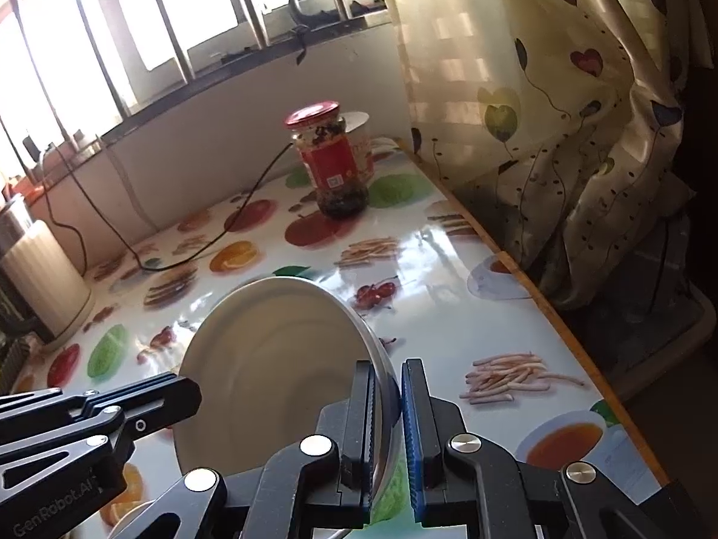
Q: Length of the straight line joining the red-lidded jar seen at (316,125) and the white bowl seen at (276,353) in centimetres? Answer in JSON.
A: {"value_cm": 29.6}
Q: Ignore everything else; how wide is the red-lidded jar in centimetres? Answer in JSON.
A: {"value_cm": 5.6}
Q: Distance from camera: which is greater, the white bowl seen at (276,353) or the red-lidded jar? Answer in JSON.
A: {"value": "red-lidded jar"}
